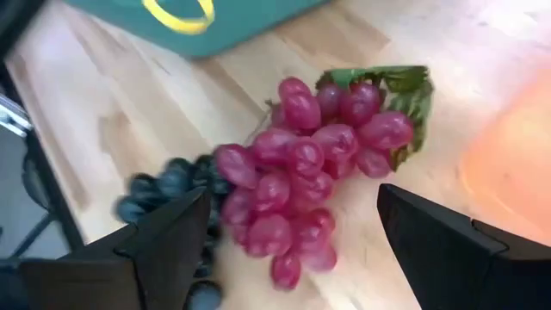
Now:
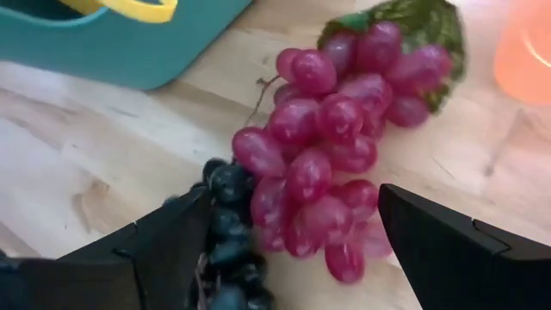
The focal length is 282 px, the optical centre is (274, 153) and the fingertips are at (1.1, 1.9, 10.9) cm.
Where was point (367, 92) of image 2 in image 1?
[338, 138]
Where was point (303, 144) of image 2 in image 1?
[275, 166]
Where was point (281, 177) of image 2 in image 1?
[250, 189]
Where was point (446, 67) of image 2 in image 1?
[407, 137]
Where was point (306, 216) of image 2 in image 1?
[257, 225]
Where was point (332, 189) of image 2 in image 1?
[284, 210]
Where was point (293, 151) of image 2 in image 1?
[267, 169]
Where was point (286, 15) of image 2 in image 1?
[319, 38]
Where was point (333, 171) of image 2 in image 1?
[291, 195]
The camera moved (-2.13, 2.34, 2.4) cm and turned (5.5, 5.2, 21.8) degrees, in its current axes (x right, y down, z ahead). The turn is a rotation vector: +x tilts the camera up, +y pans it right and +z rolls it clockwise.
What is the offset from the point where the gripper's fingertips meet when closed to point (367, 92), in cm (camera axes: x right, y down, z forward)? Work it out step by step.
Match in image 1: (338, 138)
Lens distortion: small
Without the rotation = (338, 138) rotated by (-5.5, -5.2, -21.8) degrees = (307, 147)
Disparity in x = 307 - 367 = -60 px
Pixels from centre = 307 - 274 = 33 px
Depth = (focal length × move right - pixels from centre × move ahead) / disparity = (282 × (-2.13) - 33 × 2.4) / (-60) = (-600.66 - 79.2) / (-60) = -679.86 / (-60) = 11.3 cm
Right of the camera = (x - centre x) × depth / focal length = (367 - 274) × 11.3 / 282 = 3.7 cm
Down from the camera = (y - centre y) × depth / focal length = (92 - 153) × 11.3 / 282 = -2.4 cm
Offset = (right, down, depth) - fingertips = (3.7, -2.4, 11.3) - (1.1, 1.9, 10.9) = (2.6, -4.3, 0.4) cm
Is that point where the fingertips would close? no
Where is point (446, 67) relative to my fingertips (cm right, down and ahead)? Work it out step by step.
Match in image 1: (407, 137)
Lens distortion: small
Without the rotation = (407, 137) rotated by (-5.5, -5.2, -21.8) degrees = (367, 122)
Disparity in x = 367 - 446 = -79 px
Pixels from centre = 367 - 274 = 93 px
Depth = (focal length × move right - pixels from centre × move ahead) / disparity = (282 × (-2.13) - 93 × 2.4) / (-79) = (-600.66 - 223.2) / (-79) = -823.86 / (-79) = 10.4 cm
Right of the camera = (x - centre x) × depth / focal length = (446 - 274) × 10.4 / 282 = 6.3 cm
Down from the camera = (y - centre y) × depth / focal length = (67 - 153) × 10.4 / 282 = -3.2 cm
Offset = (right, down, depth) - fingertips = (6.3, -3.2, 10.4) - (1.1, 1.9, 10.9) = (5.2, -5.1, -0.5) cm
Is that point where the fingertips would close? no
